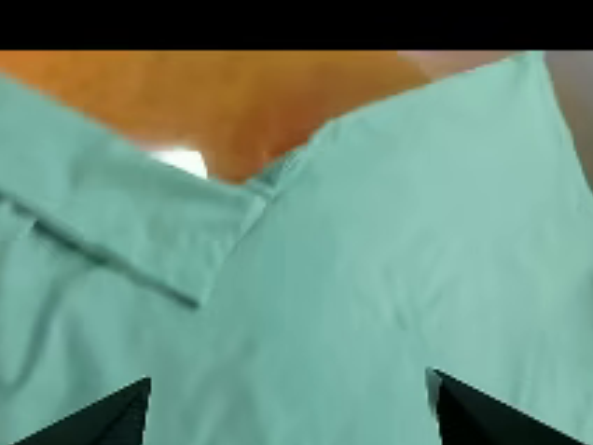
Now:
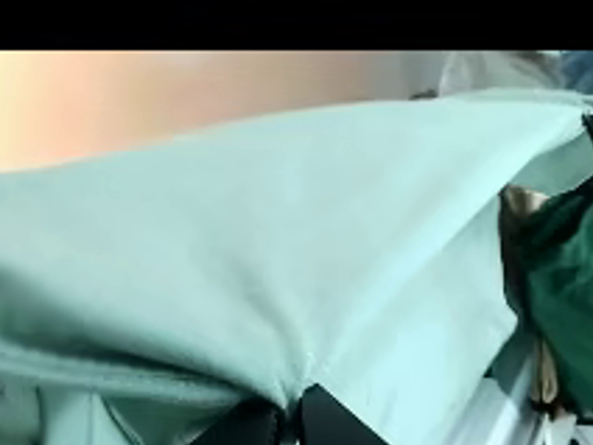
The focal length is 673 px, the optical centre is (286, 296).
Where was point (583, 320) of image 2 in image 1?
out of view
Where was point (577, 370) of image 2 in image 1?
out of view
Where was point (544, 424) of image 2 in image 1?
out of view
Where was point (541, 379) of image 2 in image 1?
out of view
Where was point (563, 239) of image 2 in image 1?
out of view
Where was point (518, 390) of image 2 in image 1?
out of view
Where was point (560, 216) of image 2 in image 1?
out of view
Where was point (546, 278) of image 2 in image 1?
out of view
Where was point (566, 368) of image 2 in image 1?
out of view
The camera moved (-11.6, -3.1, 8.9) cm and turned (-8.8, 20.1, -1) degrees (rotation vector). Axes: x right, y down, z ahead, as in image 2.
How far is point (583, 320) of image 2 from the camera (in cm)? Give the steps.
In image 1: out of view, so can't triangulate
Depth: about 88.2 cm
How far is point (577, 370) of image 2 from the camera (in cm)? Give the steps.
In image 1: out of view, so can't triangulate
Depth: about 91.3 cm
